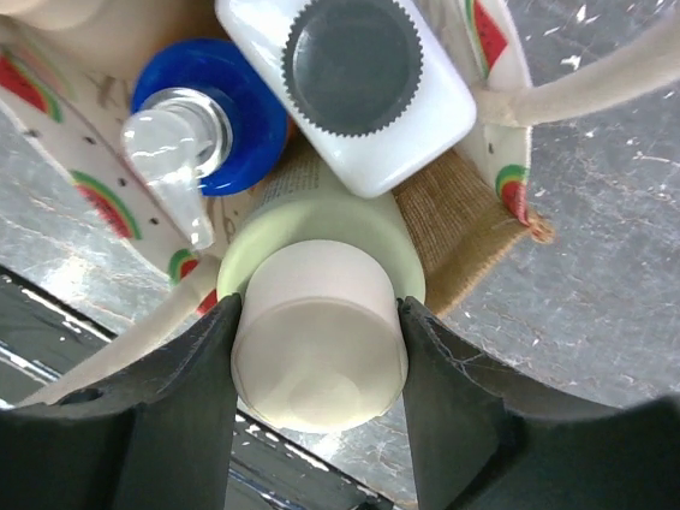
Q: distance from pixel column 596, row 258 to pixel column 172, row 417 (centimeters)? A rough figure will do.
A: 33
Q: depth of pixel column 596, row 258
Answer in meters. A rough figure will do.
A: 0.33
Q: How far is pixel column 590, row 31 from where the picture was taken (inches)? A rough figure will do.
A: 11
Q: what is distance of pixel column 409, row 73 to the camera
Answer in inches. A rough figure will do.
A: 5
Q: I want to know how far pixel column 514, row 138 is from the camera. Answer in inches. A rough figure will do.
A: 6
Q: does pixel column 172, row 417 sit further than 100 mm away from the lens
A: no
